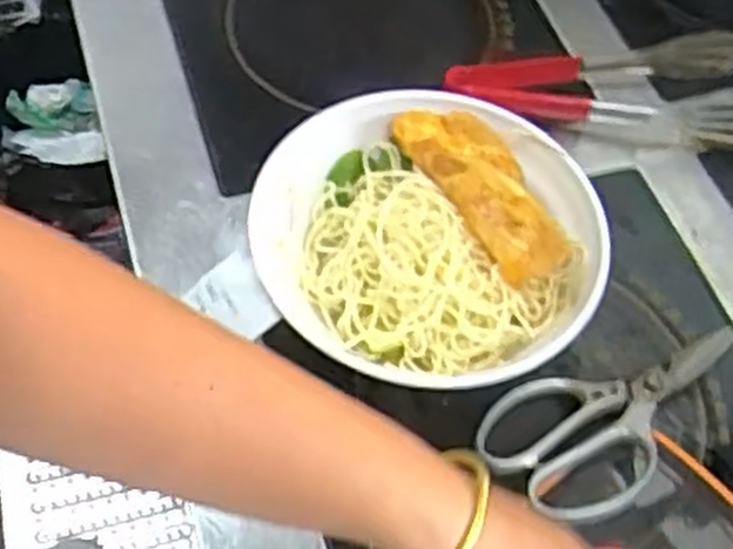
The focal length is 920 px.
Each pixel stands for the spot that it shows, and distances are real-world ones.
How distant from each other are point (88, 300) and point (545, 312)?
1.008ft

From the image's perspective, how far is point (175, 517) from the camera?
4.186ft

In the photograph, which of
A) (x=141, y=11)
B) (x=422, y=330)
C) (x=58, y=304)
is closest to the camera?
(x=58, y=304)

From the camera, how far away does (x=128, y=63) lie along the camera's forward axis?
2.375 feet

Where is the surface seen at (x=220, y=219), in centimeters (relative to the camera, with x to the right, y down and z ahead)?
(-10.2, -3.8, 64.3)

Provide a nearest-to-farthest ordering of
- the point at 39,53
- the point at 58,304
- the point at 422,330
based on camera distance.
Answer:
the point at 58,304 → the point at 422,330 → the point at 39,53

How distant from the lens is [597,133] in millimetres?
697

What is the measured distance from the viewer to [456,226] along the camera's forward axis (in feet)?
1.793

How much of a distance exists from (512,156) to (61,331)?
0.360m

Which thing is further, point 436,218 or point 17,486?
point 17,486

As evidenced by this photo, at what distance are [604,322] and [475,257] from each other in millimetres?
111

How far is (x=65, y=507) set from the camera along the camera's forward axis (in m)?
1.274

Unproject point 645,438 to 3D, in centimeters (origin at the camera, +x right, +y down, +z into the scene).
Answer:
(16.5, 9.7, 54.9)

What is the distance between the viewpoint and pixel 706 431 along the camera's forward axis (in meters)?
0.581

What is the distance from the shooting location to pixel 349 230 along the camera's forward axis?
56.6 cm

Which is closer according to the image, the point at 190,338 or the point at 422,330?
the point at 190,338

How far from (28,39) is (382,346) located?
949mm

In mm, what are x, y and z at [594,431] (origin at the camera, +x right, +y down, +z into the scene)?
(135, 93, 549)

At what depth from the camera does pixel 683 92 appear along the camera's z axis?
731 millimetres

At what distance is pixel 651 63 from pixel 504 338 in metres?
0.300

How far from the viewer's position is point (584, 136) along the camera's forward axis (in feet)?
2.296

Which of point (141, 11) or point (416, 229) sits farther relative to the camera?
point (141, 11)

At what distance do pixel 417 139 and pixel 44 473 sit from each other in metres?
0.924
